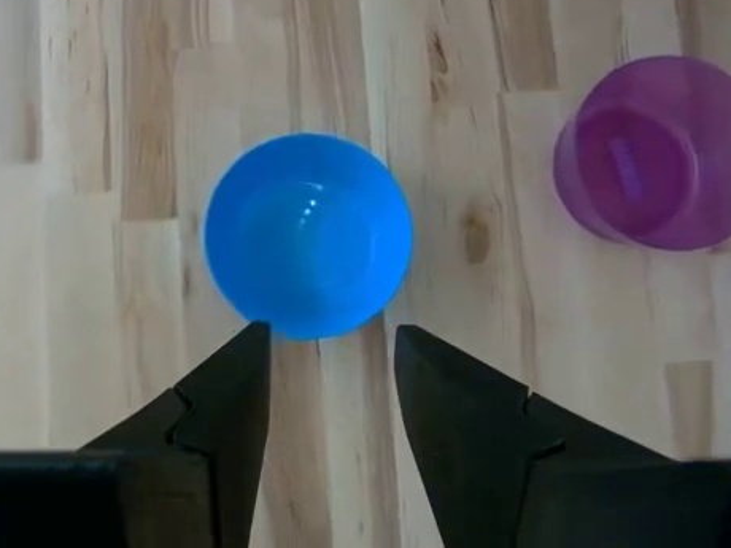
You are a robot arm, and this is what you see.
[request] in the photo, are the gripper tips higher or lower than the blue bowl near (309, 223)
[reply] Lower.
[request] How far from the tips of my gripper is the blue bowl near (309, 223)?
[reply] 236 millimeters.
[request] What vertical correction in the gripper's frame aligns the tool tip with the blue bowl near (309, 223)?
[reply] Down: 33 millimeters.
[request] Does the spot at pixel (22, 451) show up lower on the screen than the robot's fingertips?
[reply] Yes.
